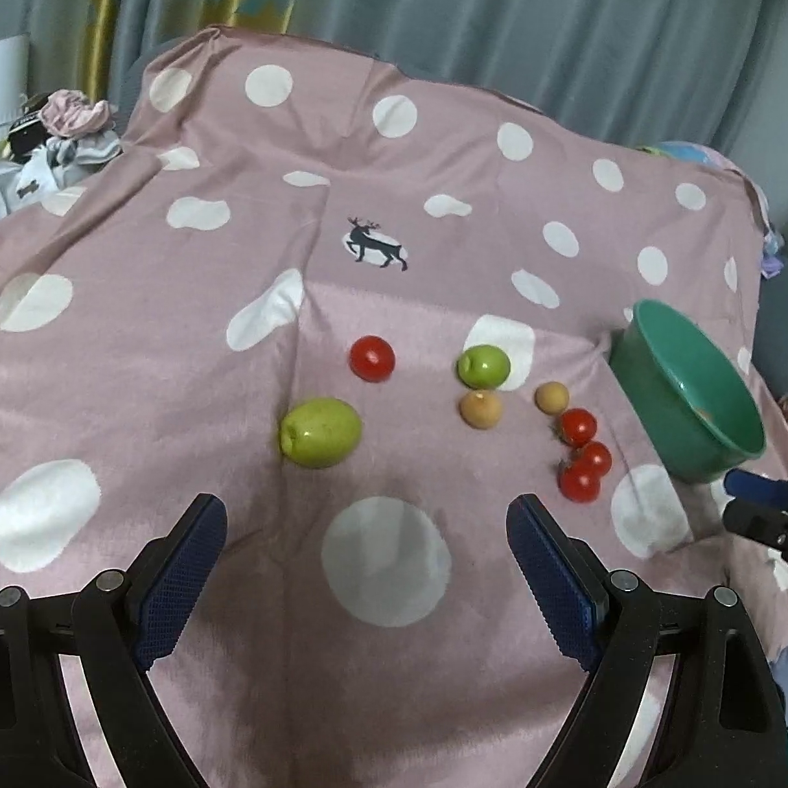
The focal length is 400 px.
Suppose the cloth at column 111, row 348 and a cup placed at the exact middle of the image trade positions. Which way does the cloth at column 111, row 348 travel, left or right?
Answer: right
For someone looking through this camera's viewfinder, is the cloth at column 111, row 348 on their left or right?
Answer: left
